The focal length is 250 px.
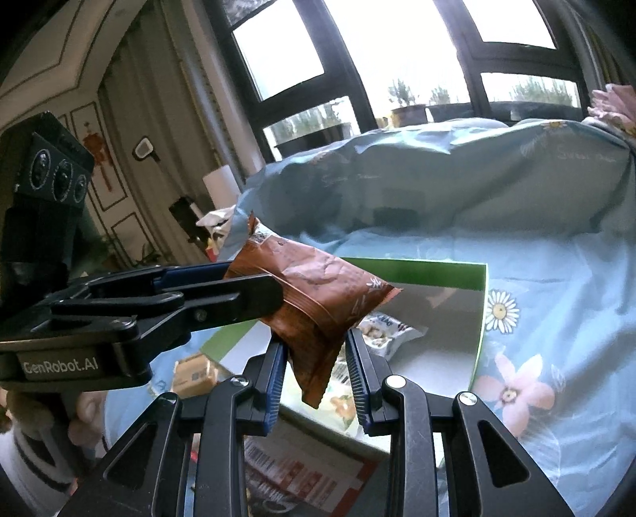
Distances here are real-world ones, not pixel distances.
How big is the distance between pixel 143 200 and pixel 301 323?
2535 millimetres

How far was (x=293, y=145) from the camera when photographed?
4.316ft

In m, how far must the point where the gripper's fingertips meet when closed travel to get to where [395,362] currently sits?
0.15

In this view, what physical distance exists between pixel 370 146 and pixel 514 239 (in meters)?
0.38

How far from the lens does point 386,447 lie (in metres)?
0.11

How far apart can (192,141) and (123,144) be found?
1.17 meters

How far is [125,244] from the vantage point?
1860 millimetres

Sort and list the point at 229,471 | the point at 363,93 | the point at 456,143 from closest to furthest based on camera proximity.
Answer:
the point at 229,471
the point at 456,143
the point at 363,93

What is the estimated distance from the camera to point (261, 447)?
0.17 m

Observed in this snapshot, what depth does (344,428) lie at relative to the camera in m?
0.17

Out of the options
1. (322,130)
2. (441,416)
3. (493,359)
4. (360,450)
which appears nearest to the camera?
(441,416)

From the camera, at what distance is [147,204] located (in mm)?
1896

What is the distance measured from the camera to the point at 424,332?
25.1cm

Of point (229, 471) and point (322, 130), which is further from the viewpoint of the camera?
point (322, 130)

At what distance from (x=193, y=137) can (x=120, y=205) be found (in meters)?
1.32

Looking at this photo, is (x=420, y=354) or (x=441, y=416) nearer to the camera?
(x=441, y=416)

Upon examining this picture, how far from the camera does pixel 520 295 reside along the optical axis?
0.750ft

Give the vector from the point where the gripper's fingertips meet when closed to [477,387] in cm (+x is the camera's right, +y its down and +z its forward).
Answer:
(14.9, 7.0, 4.4)

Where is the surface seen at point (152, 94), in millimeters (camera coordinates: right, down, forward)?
(-1171, -1275, 1103)

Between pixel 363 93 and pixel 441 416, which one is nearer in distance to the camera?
pixel 441 416

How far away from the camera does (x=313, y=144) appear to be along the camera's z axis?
1257 mm

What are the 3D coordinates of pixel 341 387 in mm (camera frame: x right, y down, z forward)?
(24, 106, 210)

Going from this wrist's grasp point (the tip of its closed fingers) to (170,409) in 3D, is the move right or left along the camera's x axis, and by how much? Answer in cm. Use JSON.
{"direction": "left", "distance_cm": 4.6}

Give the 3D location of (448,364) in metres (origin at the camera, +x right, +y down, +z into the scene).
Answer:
(0.133, 0.092, 0.209)

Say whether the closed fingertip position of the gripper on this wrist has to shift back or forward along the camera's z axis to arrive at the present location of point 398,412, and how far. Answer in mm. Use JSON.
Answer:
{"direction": "back", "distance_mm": 62}

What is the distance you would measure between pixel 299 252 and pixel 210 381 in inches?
9.49

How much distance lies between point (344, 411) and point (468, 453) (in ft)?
0.53
